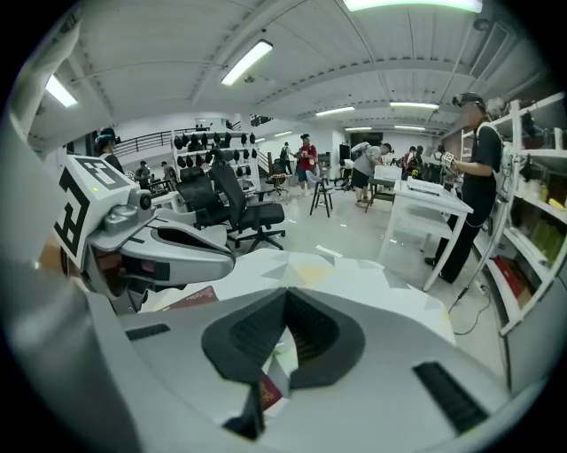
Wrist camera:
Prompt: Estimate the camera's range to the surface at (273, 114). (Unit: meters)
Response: around 3.71m

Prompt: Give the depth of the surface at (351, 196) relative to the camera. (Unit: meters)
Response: around 3.42m

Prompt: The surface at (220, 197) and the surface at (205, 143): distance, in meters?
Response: around 1.69m

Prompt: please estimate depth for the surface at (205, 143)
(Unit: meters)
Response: around 2.40m

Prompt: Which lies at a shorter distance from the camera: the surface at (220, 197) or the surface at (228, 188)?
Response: the surface at (228, 188)

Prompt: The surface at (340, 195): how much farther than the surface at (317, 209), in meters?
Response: around 0.86m

